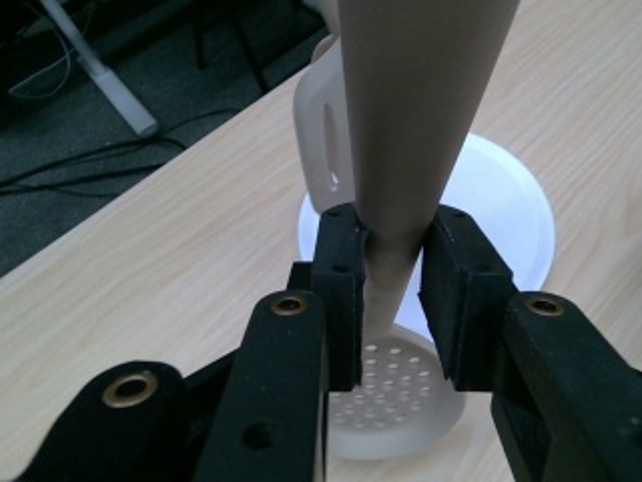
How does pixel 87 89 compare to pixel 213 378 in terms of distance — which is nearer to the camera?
pixel 213 378

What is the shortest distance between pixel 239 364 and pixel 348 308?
0.081ft

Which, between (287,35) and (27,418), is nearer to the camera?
(27,418)

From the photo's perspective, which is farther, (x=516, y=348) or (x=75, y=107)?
(x=75, y=107)

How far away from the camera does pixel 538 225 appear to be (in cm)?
33.5

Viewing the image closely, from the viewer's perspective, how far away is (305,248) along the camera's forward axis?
1.175ft

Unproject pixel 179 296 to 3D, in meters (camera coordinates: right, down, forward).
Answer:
(-0.115, 0.045, 0.368)

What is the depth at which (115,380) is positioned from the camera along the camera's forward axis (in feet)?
0.211

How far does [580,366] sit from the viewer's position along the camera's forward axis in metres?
0.058

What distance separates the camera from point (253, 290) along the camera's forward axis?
1.181 feet

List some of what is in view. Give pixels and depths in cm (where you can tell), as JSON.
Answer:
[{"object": "tapering handle", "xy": [410, 151], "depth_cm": 7.3}, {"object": "holed bowl", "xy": [394, 402]}]

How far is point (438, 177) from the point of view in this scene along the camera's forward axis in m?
0.081

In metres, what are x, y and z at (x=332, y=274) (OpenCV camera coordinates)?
(0.002, 0.006, 0.080)

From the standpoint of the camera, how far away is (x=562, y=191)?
0.359 m

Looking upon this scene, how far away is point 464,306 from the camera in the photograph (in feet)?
0.263

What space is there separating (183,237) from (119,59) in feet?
4.866

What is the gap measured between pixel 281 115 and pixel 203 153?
0.291ft

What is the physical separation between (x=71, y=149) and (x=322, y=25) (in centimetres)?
91.4
